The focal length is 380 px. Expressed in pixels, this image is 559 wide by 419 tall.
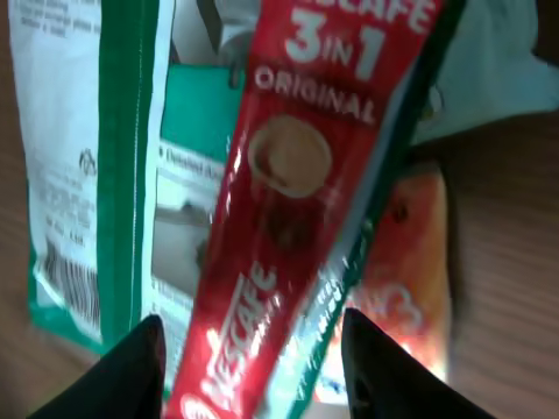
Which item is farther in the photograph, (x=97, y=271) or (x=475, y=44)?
(x=97, y=271)

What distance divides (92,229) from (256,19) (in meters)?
0.087

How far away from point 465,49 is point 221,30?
2.22 inches

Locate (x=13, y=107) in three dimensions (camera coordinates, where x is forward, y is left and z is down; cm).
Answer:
(14.9, 11.3, -4.3)

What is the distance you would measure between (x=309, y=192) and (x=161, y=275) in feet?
0.189

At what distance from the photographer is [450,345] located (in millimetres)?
140

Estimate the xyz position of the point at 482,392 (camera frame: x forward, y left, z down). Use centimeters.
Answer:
(14.4, -7.3, 6.7)

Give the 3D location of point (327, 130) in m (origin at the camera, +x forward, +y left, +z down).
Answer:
(0.078, -0.010, -0.016)

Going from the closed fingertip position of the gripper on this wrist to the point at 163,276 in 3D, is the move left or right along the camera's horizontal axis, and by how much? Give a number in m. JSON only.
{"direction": "left", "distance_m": 0.027}

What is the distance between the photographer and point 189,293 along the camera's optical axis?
11.2cm

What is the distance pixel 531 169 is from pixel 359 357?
0.078m

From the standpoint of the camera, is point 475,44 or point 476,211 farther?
point 476,211

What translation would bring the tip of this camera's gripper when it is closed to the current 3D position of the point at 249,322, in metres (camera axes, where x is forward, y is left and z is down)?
(0.003, -0.001, -0.005)

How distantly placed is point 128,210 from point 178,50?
0.166 feet

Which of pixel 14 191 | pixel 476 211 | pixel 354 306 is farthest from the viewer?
pixel 14 191

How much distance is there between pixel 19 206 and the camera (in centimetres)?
16.7

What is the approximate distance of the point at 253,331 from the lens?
3.88 inches

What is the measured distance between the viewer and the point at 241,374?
10.4 centimetres

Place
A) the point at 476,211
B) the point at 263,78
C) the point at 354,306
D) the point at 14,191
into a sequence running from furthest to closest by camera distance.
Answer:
the point at 14,191 → the point at 476,211 → the point at 354,306 → the point at 263,78

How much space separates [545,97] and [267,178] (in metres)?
0.078

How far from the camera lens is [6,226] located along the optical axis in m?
0.174

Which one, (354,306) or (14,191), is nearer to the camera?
(354,306)

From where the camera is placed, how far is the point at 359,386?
0.083m

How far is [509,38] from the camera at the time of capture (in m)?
0.095

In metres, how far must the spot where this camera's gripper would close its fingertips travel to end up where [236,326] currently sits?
0.006

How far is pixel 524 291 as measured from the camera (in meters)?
0.127

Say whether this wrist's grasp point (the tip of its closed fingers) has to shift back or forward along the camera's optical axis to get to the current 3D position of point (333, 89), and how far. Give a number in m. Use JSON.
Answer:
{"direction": "back", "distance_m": 0.020}
